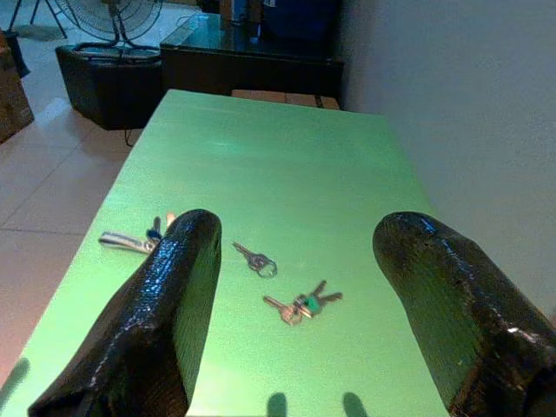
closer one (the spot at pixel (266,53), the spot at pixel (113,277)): the spot at pixel (113,277)
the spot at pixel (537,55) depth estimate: 0.322 meters
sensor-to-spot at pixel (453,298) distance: 0.069 meters
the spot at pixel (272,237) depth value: 0.414 meters
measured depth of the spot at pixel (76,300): 0.328 meters
